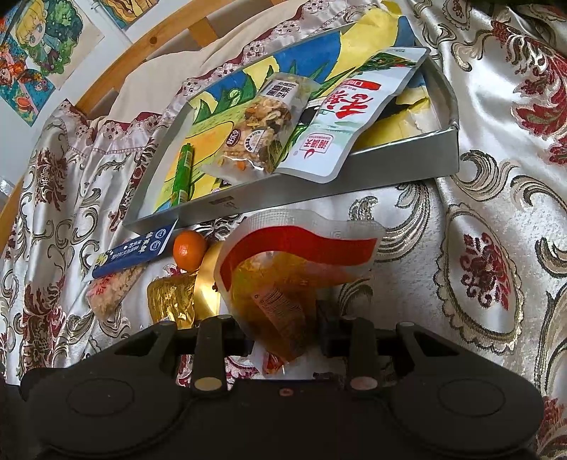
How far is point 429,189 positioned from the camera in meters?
0.152

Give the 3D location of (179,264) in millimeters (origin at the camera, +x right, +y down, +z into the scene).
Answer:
(-91, 17, 210)

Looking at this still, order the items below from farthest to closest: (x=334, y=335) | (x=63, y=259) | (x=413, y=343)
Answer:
(x=63, y=259), (x=334, y=335), (x=413, y=343)

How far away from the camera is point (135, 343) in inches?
2.76

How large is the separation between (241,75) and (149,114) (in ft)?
0.717

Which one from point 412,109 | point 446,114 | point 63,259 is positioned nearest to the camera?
point 446,114

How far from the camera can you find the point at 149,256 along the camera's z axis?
22.1cm

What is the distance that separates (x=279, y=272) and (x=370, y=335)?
1.48 inches

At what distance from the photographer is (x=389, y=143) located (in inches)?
5.01

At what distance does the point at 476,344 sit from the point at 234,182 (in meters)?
0.191

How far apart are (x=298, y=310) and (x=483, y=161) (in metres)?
0.167

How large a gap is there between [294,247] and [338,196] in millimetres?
104

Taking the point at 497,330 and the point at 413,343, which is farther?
the point at 497,330

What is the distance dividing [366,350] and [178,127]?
424 mm

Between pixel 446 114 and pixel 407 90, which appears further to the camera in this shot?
pixel 407 90

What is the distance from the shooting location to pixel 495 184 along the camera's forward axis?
134 mm

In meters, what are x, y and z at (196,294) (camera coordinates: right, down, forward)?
(-0.072, 0.040, 0.202)

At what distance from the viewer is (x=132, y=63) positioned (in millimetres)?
459

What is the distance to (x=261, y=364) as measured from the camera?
0.426 ft

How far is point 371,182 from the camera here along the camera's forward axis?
160 mm

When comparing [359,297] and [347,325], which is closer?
[347,325]

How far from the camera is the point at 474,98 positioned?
0.159 m

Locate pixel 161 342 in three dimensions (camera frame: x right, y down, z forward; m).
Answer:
(-0.039, 0.030, 0.071)
